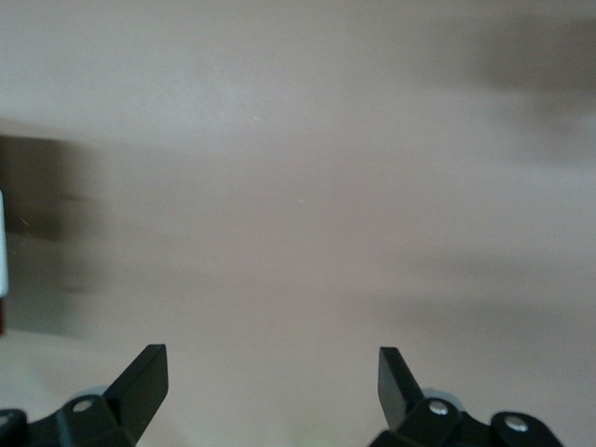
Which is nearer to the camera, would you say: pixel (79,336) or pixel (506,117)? Pixel (506,117)
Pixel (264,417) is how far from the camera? 64.9cm
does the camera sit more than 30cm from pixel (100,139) Yes
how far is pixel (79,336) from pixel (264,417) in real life 37.5cm
